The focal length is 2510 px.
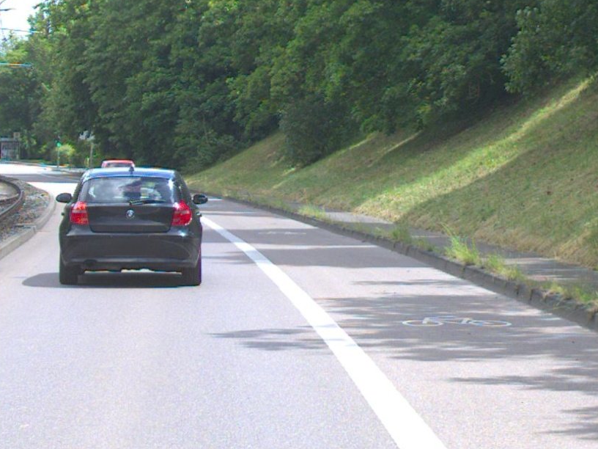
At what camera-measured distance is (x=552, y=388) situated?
17.0m

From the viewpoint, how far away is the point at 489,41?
2841 inches

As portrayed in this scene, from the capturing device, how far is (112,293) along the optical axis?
92.5ft

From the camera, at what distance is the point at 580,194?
40952 millimetres

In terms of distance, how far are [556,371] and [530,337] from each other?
3545 millimetres

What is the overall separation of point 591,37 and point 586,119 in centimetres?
862

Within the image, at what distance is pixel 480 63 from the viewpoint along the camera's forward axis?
71240 millimetres

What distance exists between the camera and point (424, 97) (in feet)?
254

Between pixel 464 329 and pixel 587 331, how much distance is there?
3.70ft

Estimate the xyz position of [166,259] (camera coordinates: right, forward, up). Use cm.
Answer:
(-153, 2898, -40)

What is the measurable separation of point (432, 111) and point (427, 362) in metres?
58.5

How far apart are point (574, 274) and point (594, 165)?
15.1 m

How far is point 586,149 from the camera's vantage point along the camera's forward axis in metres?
51.2

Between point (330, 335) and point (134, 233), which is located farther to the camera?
point (134, 233)

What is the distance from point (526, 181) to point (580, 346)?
96.8ft

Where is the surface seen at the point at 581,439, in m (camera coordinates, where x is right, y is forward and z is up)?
(1.55, 13.85, -1.17)

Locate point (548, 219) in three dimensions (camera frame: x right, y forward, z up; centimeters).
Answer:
(400, 4027, 7)

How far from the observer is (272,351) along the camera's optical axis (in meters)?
20.2

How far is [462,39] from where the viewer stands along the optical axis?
240 feet
